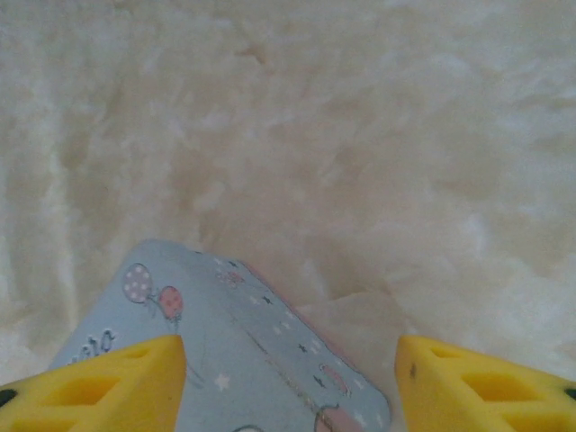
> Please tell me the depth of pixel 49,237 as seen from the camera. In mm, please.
295 millimeters or so.
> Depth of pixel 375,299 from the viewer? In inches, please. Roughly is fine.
Close to 7 inches.
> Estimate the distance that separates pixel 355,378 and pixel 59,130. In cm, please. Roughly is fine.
Approximately 32 centimeters.
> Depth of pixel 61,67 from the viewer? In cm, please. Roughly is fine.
About 34 centimeters.
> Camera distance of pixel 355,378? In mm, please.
Depth: 165 millimeters.
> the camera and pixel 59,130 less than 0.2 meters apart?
No.
